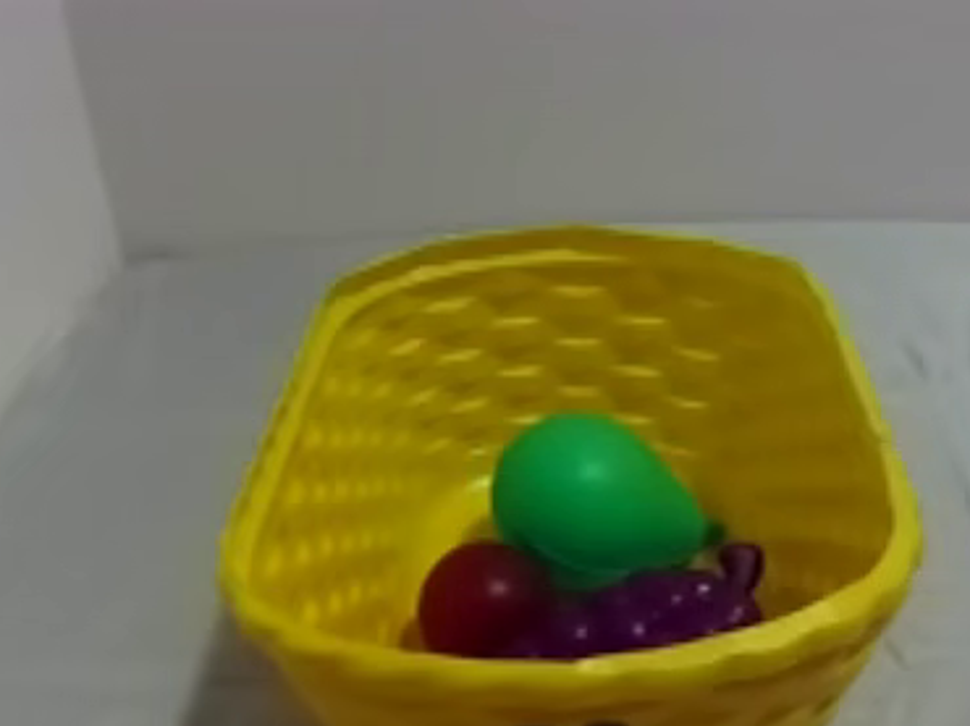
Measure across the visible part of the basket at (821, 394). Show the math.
True size ≈ 18.5 cm
Edges: (226, 530), (921, 530)
Size in the image = 921 - 226 = 695 px
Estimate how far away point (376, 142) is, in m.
0.616
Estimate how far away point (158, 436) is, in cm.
49.1
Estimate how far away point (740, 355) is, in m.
0.370
